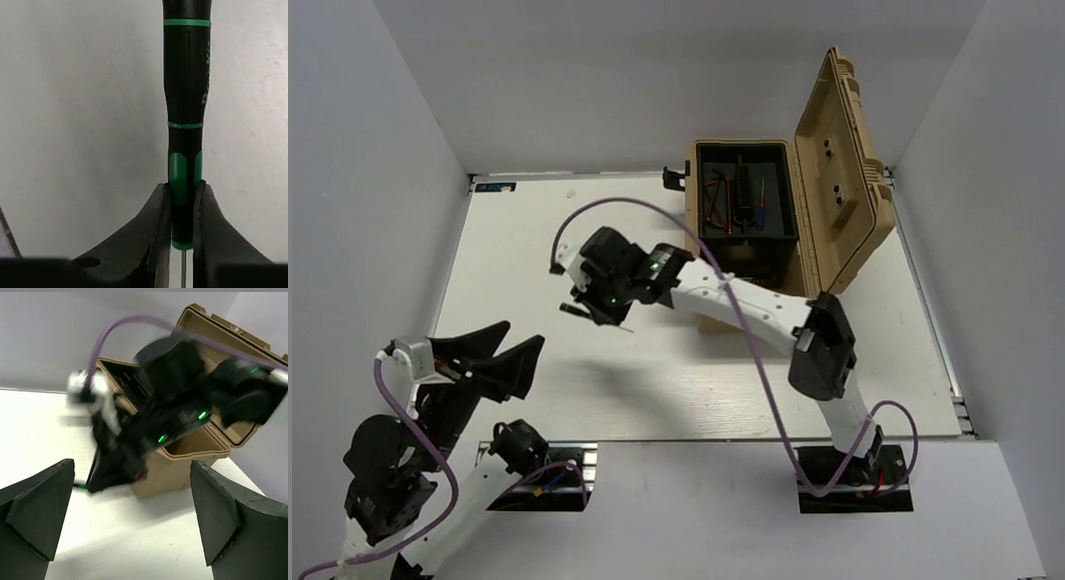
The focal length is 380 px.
Based on this photo, what's the distance between the green-and-black-handled screwdriver located at (185, 88) and point (79, 33)? Roughly is fine.

202 mm

How far back from the lens is point (79, 33)? Roughly is fine.

308 mm

From this vantage point, how far off is point (259, 153)? Roughly is fine.

292 mm

Find how much deeper point (39, 163) is than point (190, 60) in this image. Roughly is fine.

206 mm

Is the green-and-black-handled screwdriver located at (185, 88) less than 90 mm away from where the picture was taken?

no

What's the range from the camera to point (252, 134)? Roughly is fine.

291 mm

Could you estimate how far point (36, 213) is from the camera? Roughly is fine.

339 mm

Quick one: depth of point (18, 149)? Roughly is fine.

333 mm

